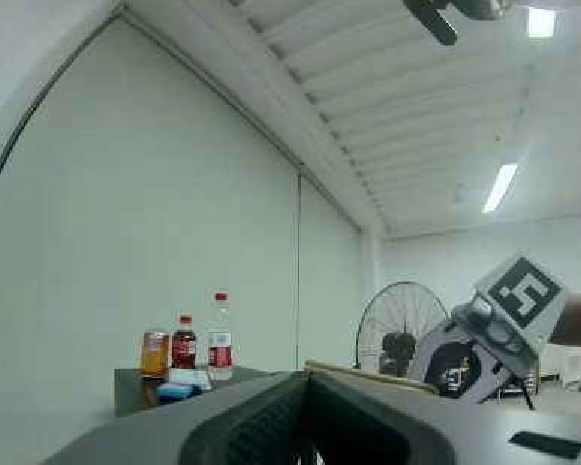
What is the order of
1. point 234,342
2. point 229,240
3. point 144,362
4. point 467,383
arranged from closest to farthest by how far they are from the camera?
point 467,383 → point 144,362 → point 234,342 → point 229,240

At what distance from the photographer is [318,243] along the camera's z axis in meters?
2.147

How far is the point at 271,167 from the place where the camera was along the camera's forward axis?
174.7 cm

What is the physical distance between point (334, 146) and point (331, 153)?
0.106m

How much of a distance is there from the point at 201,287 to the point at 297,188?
50.32 inches

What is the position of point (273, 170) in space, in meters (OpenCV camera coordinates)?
(-0.135, -0.483, 1.749)

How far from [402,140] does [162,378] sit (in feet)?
8.485

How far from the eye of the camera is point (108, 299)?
0.690 m

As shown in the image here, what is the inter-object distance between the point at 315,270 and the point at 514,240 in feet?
12.368

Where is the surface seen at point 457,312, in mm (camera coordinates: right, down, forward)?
(182, 84, 198)

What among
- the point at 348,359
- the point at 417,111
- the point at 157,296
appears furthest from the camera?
the point at 348,359

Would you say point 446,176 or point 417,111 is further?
point 446,176

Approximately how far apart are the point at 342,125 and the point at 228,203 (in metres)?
1.433

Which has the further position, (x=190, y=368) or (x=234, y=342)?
(x=234, y=342)

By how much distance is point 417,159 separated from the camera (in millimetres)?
2357

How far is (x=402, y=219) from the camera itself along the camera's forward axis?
3700 mm

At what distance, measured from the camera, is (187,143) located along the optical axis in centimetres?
113.2

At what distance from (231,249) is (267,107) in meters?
1.075

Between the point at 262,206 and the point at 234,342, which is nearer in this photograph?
the point at 234,342

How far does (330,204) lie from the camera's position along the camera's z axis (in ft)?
8.560

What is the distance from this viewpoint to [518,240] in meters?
2.846

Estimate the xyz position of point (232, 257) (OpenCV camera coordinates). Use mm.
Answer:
(-323, 135, 1245)

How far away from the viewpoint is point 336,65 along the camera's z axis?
151.9 cm
